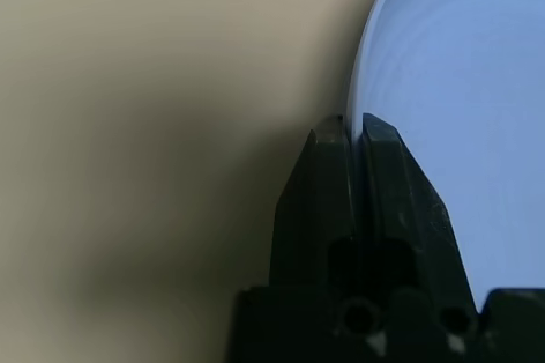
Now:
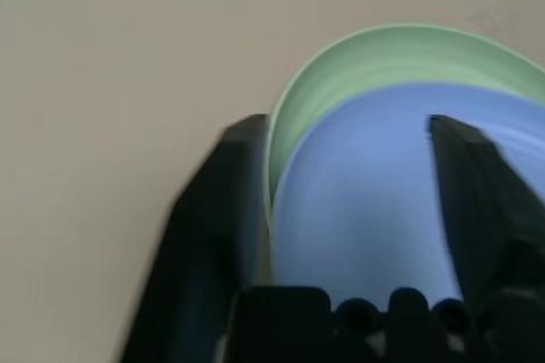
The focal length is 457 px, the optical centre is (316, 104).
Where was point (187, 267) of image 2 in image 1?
on the gripper
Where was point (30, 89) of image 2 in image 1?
out of view
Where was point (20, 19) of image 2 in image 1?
out of view
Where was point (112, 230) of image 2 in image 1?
out of view
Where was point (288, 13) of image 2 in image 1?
out of view
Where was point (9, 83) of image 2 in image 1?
out of view
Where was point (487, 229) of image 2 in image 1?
on the gripper
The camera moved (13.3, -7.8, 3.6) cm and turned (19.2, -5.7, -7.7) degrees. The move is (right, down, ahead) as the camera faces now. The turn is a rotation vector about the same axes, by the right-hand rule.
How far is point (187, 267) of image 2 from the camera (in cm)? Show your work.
Match in image 1: it moves with the camera, so can't triangulate
Depth ≈ 7.0 cm
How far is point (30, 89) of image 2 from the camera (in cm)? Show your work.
Match in image 1: out of view, so can't triangulate
Depth ≈ 21.9 cm
